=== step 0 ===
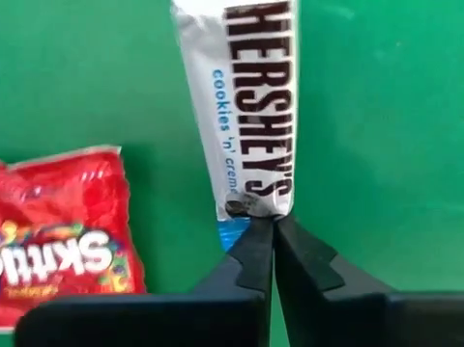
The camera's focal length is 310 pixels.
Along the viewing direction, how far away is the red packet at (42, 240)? 5 inches.
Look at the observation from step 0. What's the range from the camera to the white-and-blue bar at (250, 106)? 3 inches.
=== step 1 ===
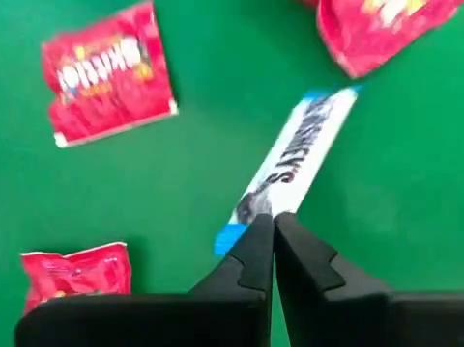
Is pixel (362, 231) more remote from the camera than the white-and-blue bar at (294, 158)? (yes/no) Yes.
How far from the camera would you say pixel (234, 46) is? 7 inches.
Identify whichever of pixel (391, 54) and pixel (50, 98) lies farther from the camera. Pixel (50, 98).
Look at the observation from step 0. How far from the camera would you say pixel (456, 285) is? 4 inches.
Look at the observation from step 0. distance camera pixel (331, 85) 4 inches.
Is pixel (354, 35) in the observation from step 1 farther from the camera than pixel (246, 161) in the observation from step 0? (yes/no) Yes.
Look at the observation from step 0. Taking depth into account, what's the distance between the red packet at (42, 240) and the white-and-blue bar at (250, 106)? 4 inches.
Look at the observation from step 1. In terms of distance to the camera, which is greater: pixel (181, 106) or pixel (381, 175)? Pixel (181, 106).
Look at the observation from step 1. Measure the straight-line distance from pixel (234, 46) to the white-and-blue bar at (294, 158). 4 inches.
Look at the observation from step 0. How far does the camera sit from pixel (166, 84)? 4 inches.
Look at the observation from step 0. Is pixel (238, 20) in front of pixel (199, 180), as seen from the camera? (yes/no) Yes.
